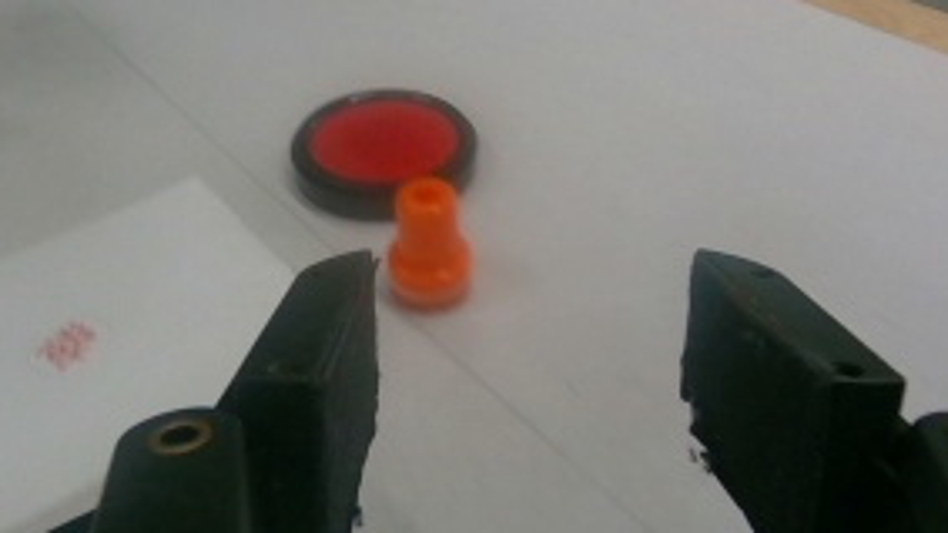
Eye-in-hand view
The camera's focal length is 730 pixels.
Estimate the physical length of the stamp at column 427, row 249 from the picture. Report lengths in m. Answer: Probably 0.041 metres.
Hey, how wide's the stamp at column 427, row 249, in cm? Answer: I'd put it at 2.4 centimetres.
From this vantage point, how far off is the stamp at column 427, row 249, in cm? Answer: The camera is 21.8 centimetres from the stamp at column 427, row 249.
